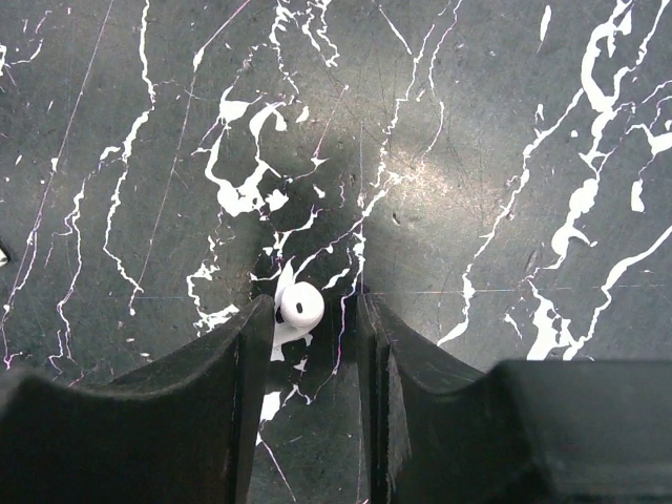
What's the straight-line gap from fingertip to the white earbud @ (300,305) in centimetres? Digits only. 0.6
